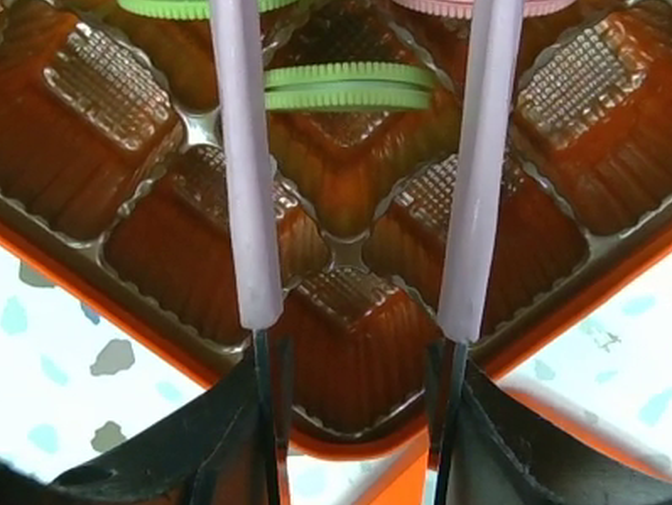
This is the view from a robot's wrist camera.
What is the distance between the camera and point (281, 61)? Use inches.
about 5.8in
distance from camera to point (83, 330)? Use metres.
about 0.230m
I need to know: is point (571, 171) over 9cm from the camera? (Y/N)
Y
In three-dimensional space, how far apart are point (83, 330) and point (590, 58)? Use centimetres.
about 18.2cm
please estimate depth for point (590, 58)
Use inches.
about 7.0in
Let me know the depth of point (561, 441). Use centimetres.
about 8.4cm
